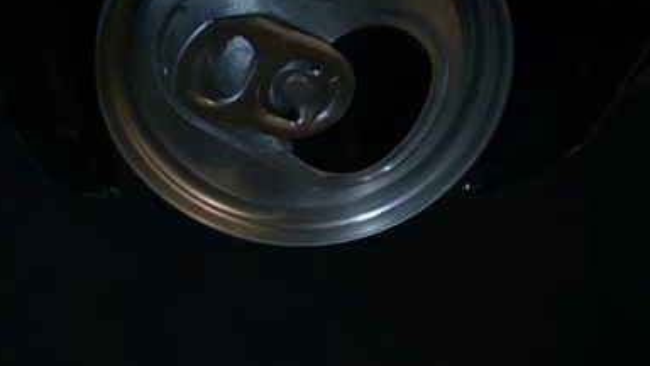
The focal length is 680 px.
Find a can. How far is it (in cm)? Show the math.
Position in the image: (305, 41)
Opposite edges: (97, 45), (512, 45)
Span in the image = 512 − 97 = 415 px
Actual span ≈ 4.9 cm
Depth = focal length × actual span / span in the image = 680 × 4.9 / 415 = 8.0 cm
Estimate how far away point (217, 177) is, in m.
0.09
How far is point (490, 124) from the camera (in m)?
0.09
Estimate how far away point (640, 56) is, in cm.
7.6
